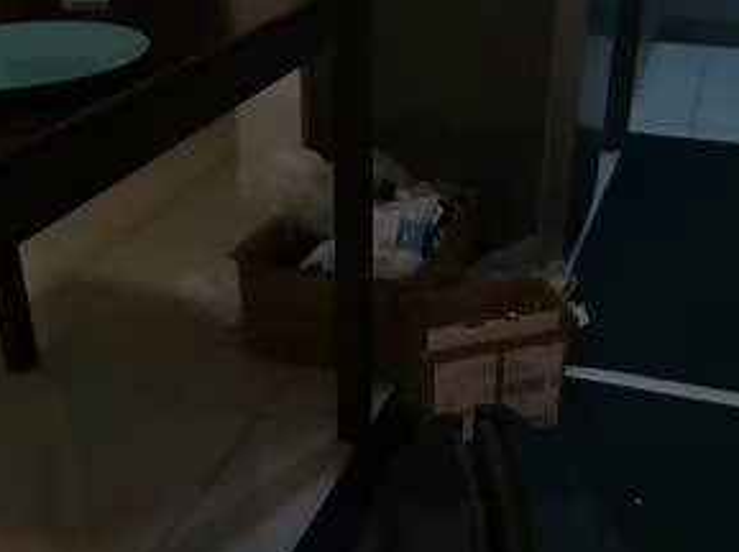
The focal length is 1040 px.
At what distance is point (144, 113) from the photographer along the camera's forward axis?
0.805m

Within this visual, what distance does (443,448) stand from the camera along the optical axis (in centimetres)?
9.2

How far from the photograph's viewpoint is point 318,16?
107.7 centimetres

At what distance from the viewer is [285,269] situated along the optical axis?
1.625m

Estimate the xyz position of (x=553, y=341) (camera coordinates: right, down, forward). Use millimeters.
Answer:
(251, 89, 1443)

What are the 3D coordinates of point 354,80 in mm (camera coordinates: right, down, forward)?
(-18, -230, 1246)

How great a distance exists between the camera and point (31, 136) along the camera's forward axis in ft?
2.241

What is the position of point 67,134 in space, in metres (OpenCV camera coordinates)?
(-0.204, -0.096, 0.714)

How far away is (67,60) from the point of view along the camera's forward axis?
838 millimetres

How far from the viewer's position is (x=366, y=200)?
1.330 meters

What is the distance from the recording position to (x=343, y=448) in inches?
58.29

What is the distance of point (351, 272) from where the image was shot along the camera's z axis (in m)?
1.365
